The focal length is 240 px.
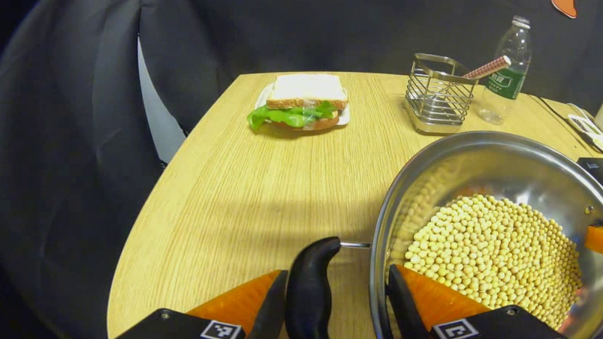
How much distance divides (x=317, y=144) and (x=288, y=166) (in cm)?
5.2

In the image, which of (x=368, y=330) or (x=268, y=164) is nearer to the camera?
(x=368, y=330)

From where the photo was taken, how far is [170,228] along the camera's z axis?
0.666ft

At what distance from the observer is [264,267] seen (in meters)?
0.174

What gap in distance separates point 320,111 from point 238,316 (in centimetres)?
25.0

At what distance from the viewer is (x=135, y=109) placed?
0.487m

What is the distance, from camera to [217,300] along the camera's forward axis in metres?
0.097

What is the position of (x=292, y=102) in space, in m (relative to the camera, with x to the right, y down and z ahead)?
(-0.013, -0.093, 0.279)

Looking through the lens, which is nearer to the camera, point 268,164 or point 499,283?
point 499,283

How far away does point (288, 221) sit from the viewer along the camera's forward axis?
20.7cm

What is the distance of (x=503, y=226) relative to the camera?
159 mm

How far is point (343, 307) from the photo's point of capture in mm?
144

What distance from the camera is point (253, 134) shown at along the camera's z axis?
12.20 inches

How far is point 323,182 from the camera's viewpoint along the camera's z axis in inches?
9.39

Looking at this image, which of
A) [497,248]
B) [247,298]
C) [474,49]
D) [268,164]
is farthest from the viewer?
[474,49]

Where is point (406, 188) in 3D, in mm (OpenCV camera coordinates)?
(67, 15, 140)

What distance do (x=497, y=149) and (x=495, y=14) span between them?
50.4 centimetres

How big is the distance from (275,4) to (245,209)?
0.492 metres

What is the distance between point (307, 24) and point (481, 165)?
0.477 m

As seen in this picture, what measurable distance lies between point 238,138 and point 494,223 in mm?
317

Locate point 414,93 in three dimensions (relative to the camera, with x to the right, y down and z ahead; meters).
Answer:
(0.169, -0.130, 0.311)

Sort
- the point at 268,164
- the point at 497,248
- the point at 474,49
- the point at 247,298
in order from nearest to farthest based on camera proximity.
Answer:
the point at 247,298
the point at 497,248
the point at 268,164
the point at 474,49

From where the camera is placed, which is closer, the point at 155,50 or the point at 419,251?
the point at 419,251
